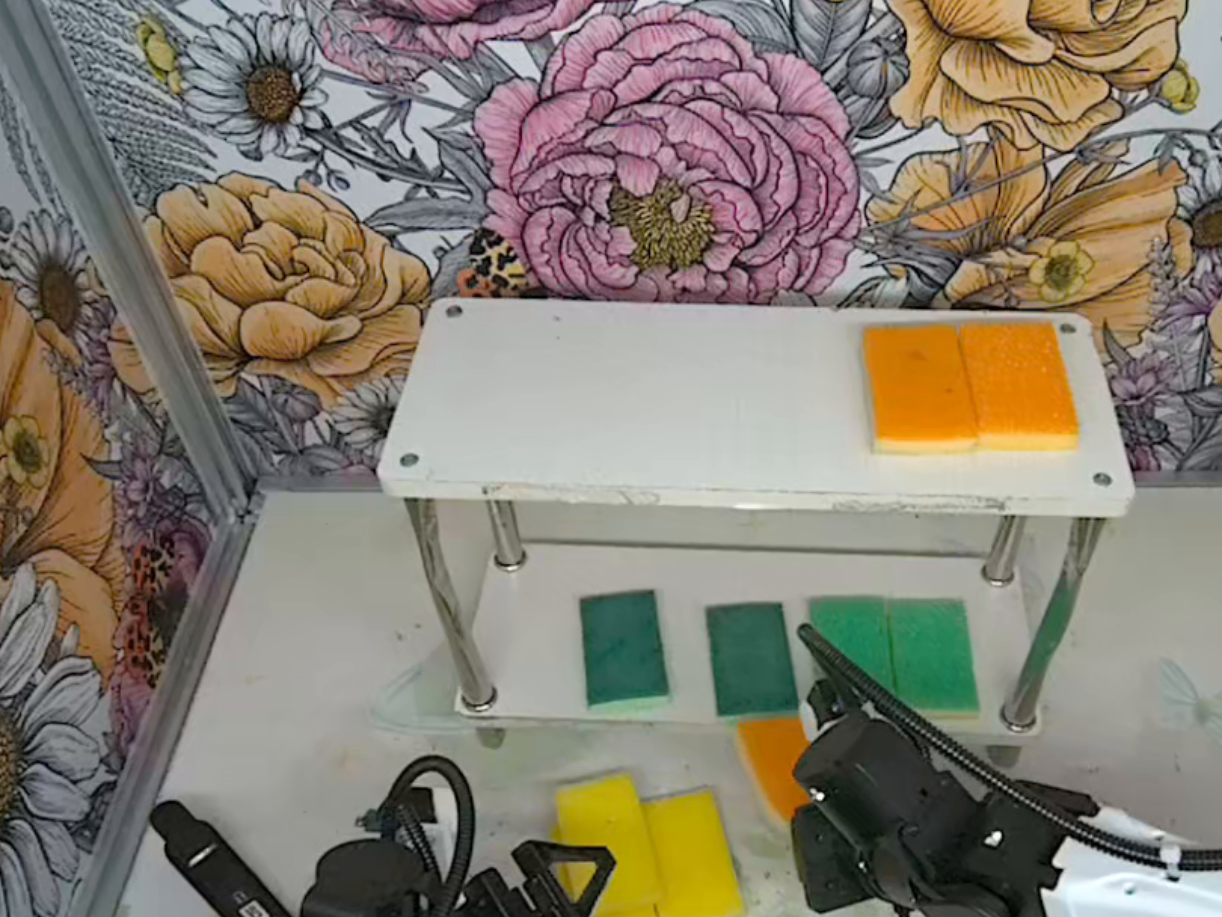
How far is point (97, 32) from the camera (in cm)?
91.7
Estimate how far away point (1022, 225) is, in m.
1.06
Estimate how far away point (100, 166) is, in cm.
98.1
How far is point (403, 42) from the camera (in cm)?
93.0
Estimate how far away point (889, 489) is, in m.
0.76
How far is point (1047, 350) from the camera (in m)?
0.82
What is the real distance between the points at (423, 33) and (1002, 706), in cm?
73.0
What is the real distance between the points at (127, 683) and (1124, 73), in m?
1.04
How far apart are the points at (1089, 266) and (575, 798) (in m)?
0.69
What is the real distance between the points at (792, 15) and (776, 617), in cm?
49.7
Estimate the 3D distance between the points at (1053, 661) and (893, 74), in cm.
50.4
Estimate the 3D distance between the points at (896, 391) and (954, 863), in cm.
33.8
